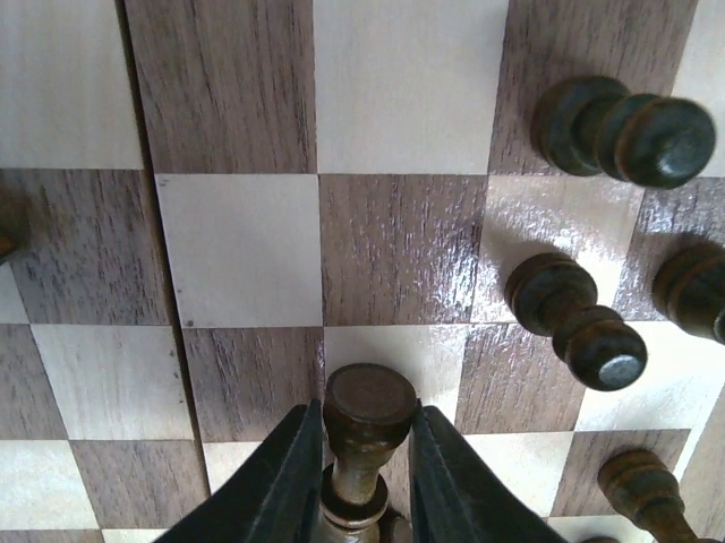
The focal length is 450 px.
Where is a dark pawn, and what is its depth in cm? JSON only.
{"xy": [549, 289], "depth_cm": 7.9}
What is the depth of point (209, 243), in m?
0.08
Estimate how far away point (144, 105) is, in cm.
7.1
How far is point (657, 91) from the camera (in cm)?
7.4
